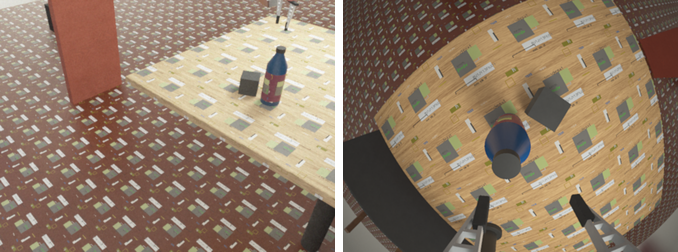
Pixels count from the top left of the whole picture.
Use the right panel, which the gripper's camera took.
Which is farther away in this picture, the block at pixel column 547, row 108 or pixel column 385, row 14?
pixel column 385, row 14
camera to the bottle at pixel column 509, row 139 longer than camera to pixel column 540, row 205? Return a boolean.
False
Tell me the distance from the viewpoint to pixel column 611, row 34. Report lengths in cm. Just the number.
28.4
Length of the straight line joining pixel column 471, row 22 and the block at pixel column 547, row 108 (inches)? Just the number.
48.2
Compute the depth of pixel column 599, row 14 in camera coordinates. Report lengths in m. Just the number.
0.273
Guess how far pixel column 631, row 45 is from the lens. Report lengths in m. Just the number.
0.287
